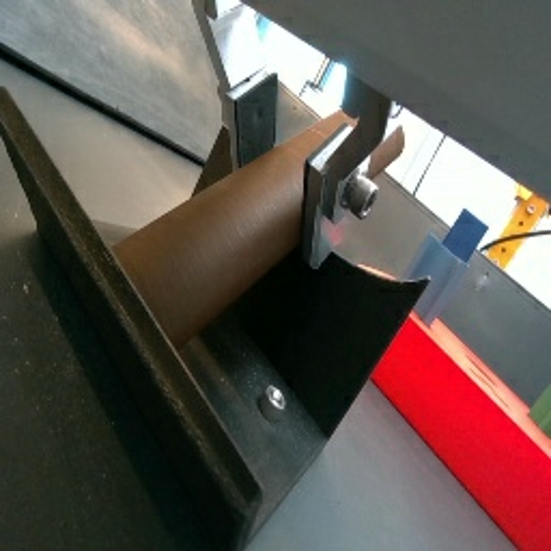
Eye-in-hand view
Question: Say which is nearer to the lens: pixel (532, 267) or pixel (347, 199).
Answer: pixel (347, 199)

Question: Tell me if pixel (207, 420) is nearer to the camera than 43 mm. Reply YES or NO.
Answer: NO

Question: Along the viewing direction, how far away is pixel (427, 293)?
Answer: ~292 mm

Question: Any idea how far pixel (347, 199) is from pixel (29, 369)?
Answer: ~105 mm

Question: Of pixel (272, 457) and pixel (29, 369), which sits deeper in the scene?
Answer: pixel (272, 457)

